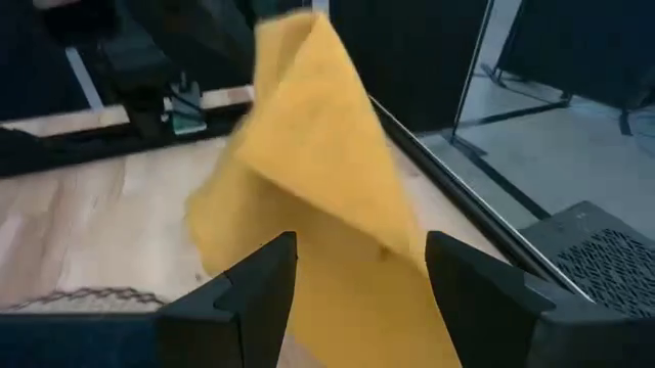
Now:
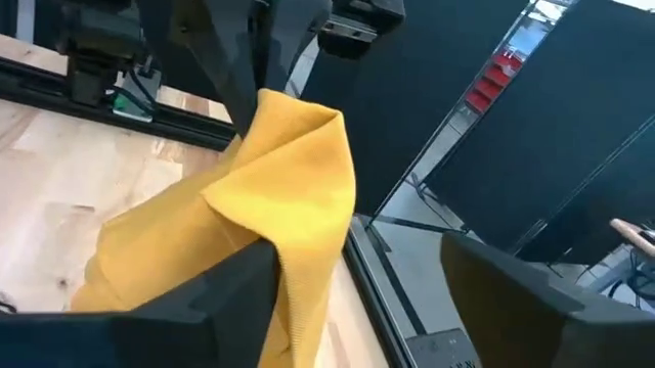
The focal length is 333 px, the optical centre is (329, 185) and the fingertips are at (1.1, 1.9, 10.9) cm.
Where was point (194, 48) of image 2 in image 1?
[190, 28]
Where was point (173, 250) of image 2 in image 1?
[238, 201]
